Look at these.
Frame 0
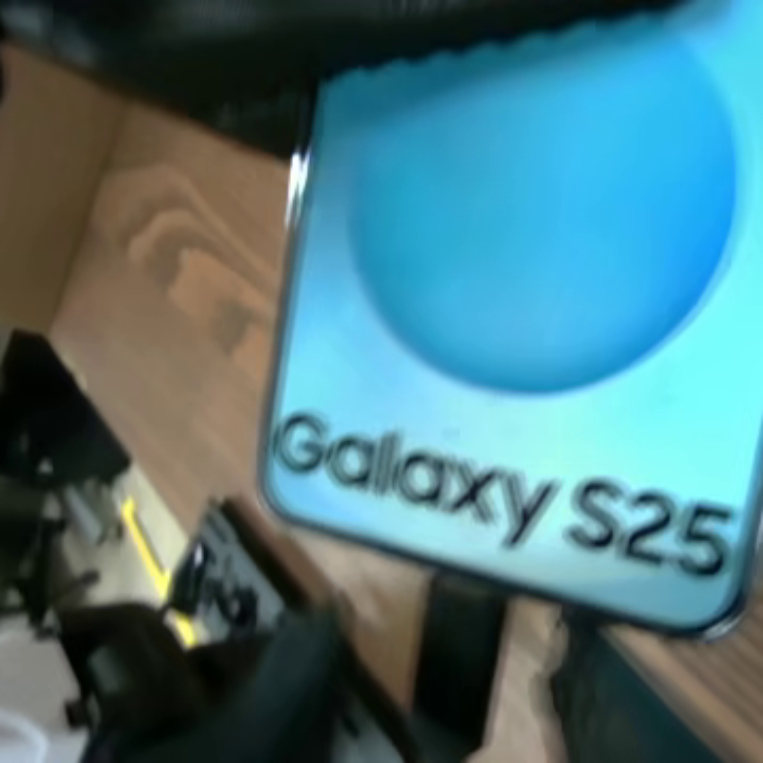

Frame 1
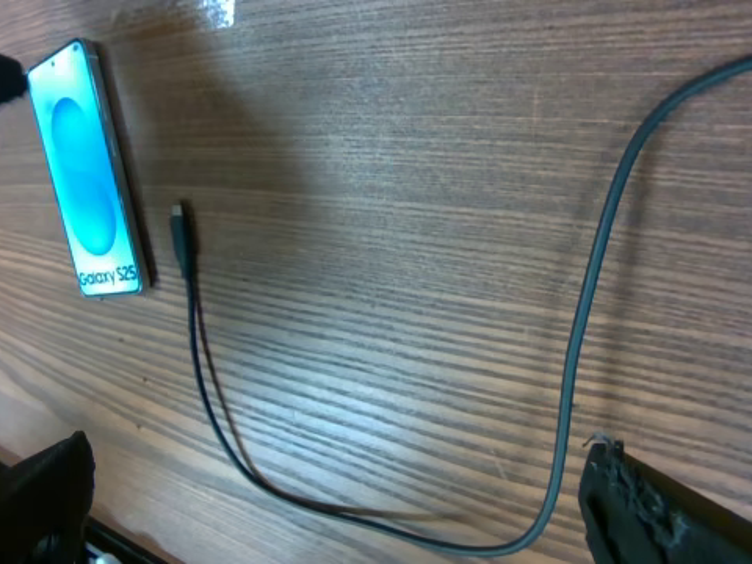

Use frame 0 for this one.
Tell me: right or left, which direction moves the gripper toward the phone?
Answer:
right
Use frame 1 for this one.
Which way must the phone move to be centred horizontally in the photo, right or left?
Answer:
right
